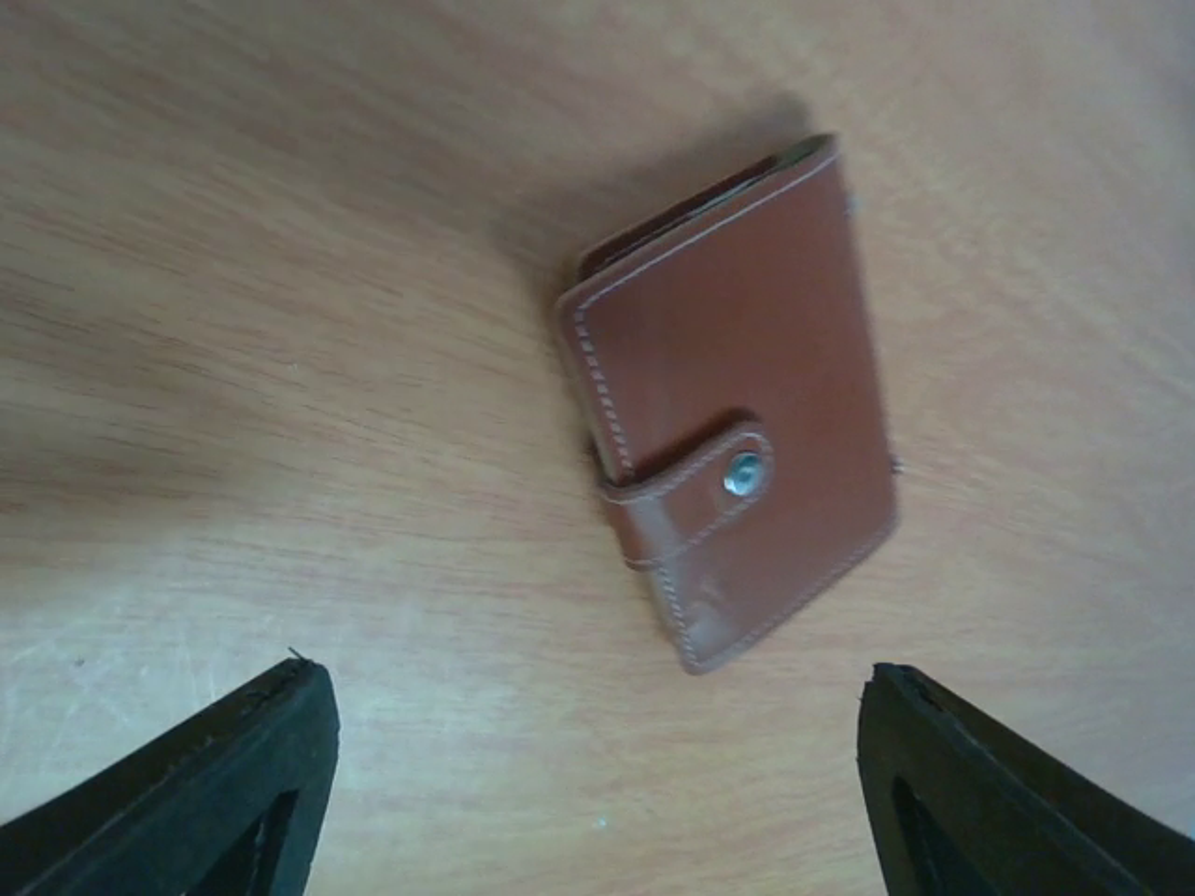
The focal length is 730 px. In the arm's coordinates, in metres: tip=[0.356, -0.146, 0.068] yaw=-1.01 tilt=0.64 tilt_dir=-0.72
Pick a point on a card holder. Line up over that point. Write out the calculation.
Card holder: pixel (712, 325)
Spot straight below the gripper: (426, 551)
Error right in the image: about 0.054 m
Error up in the image: about 0.041 m
Image right, in the arm's axes = (cos(yaw), sin(yaw)) = (cos(-1.01), sin(-1.01)) = (0.532, -0.847)
Image up, in the arm's axes = (-sin(yaw), cos(yaw)) = (0.847, 0.532)
Move = error right * image right + error up * image up = 0.054 * (0.532, -0.847) + 0.041 * (0.847, 0.532) = (0.063, -0.024) m
Target = tip + move = (0.356, -0.146) + (0.063, -0.024) = (0.419, -0.170) m
Distance to move = sqrt(0.063^2 + (-0.024)^2) = 0.067 m
Already lined up (within 0.02 m)? 0.067 >= 0.02, so no
